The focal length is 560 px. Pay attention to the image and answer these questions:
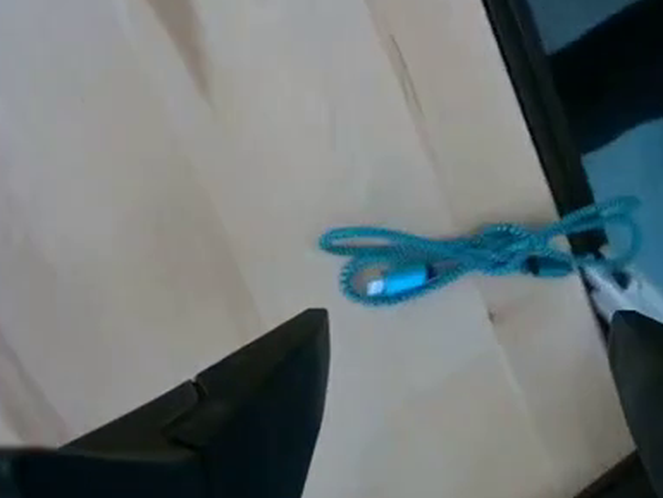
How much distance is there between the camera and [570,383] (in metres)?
0.274

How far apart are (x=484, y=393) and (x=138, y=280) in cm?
16.0

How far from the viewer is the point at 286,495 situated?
0.086 m

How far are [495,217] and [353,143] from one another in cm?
7.7

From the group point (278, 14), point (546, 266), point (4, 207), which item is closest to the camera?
point (4, 207)

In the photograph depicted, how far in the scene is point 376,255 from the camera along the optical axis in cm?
24.1

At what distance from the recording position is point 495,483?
264mm

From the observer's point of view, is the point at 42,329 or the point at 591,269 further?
the point at 591,269

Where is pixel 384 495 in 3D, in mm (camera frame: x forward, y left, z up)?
(249, -24, -110)

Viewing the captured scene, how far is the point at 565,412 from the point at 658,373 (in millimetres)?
220

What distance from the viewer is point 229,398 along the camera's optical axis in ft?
0.233

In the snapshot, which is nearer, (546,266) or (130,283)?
(130,283)

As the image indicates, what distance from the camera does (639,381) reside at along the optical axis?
82 millimetres

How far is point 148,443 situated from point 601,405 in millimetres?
280

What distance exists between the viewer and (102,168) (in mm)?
213

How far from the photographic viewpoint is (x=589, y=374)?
0.911 ft

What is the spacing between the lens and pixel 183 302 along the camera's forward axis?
0.223 meters

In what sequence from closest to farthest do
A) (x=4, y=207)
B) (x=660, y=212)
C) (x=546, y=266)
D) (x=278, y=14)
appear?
(x=4, y=207)
(x=278, y=14)
(x=546, y=266)
(x=660, y=212)

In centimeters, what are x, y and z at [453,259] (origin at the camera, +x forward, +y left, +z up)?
(24.3, -5.5, -0.5)

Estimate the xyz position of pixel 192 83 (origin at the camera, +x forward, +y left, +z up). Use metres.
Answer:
(0.220, 0.051, 0.062)

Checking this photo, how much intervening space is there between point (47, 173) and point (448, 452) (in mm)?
200

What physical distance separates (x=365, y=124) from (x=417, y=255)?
0.061 m

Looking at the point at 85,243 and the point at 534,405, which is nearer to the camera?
the point at 85,243
